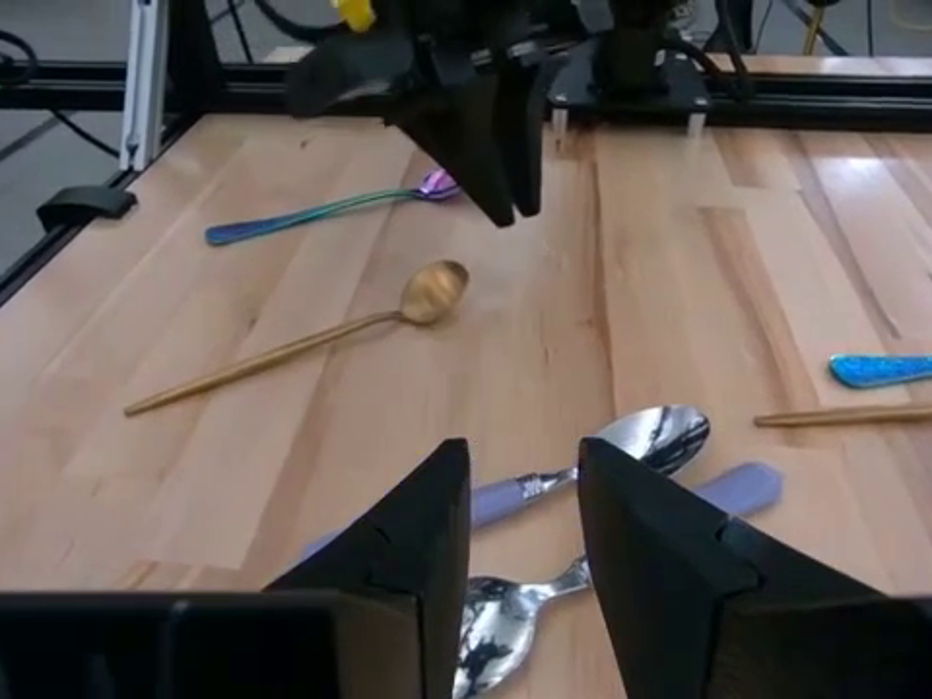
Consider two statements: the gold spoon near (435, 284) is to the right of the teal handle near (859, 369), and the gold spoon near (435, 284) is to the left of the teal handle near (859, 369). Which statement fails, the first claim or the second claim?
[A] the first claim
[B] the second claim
A
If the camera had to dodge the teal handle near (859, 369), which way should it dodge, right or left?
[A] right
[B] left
B
